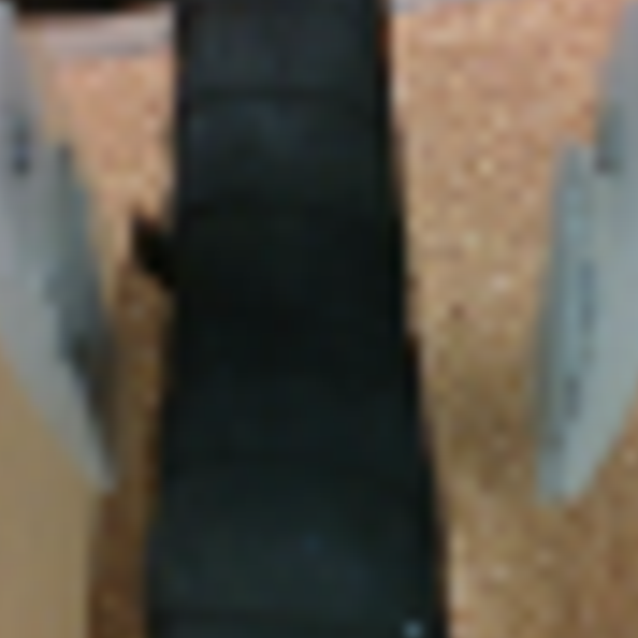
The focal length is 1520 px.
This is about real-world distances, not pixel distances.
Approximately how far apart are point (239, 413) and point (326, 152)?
0.04 m

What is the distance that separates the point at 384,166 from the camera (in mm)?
182

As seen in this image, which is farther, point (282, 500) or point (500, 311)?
point (500, 311)

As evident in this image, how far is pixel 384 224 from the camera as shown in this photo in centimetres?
17.6

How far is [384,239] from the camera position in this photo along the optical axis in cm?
17.4

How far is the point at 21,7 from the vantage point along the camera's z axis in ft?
0.83

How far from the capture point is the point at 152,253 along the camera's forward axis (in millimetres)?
186

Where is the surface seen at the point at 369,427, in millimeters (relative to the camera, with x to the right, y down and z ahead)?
(5, 11, 153)

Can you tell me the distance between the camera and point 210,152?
0.594 ft

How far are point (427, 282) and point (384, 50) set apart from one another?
188 millimetres

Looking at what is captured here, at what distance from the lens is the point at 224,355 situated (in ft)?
0.52

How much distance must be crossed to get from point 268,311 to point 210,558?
3.4 centimetres

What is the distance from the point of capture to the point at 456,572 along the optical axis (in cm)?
32.5

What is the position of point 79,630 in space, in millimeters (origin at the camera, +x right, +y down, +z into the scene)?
(-51, 66, 322)

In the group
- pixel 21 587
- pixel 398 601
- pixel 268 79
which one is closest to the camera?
pixel 398 601

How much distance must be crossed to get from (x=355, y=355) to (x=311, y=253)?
1.5 cm

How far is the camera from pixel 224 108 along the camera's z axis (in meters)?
0.18

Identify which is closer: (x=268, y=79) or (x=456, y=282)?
(x=268, y=79)

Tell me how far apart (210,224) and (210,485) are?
0.04 m

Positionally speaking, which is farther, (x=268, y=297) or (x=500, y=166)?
(x=500, y=166)

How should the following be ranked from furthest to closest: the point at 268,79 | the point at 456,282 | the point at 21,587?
the point at 456,282 > the point at 21,587 > the point at 268,79

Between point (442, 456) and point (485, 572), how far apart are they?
0.110 ft

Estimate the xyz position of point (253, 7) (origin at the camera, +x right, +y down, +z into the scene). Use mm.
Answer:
(-8, -39, 196)
